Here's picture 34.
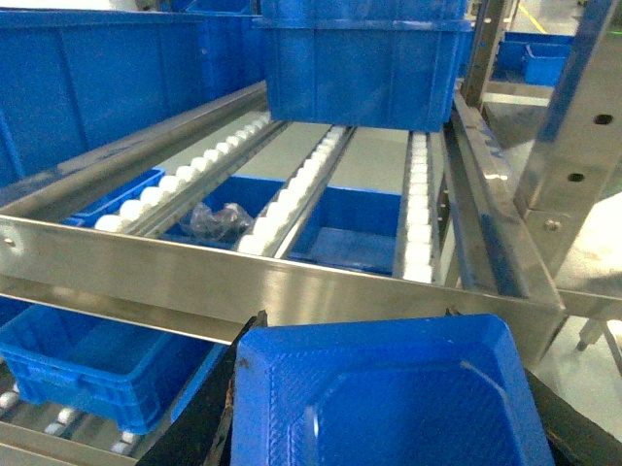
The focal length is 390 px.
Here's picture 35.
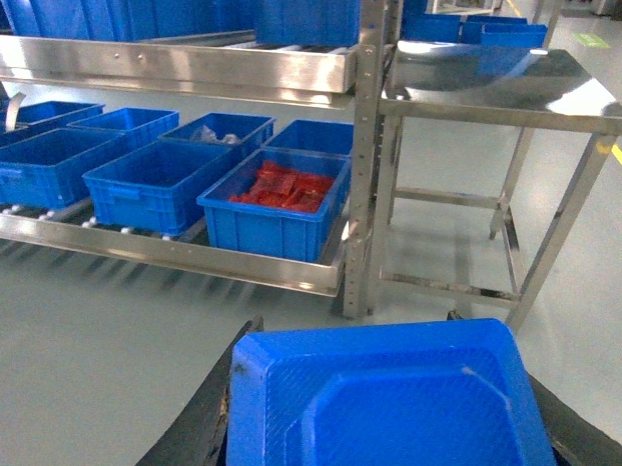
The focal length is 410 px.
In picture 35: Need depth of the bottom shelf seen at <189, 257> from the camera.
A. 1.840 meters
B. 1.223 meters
B.
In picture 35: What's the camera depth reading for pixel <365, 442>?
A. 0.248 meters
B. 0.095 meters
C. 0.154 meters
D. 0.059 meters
D.
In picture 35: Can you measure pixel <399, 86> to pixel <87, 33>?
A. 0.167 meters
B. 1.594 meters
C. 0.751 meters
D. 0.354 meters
C.
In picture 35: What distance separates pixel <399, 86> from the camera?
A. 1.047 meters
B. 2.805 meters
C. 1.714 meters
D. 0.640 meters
A.
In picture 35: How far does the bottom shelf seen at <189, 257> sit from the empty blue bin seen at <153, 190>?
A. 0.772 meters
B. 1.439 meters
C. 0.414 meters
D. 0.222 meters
D.
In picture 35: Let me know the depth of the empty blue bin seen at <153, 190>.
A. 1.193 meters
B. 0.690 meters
A.
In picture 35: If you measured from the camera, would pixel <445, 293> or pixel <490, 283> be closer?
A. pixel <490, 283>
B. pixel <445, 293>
B.
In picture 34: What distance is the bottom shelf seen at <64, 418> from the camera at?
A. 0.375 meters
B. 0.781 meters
B.
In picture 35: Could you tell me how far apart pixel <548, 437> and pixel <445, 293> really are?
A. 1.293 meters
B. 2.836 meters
A.
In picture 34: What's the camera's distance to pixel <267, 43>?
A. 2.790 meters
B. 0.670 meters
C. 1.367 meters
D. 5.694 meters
B.
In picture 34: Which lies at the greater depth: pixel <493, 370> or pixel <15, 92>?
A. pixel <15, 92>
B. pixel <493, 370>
A.
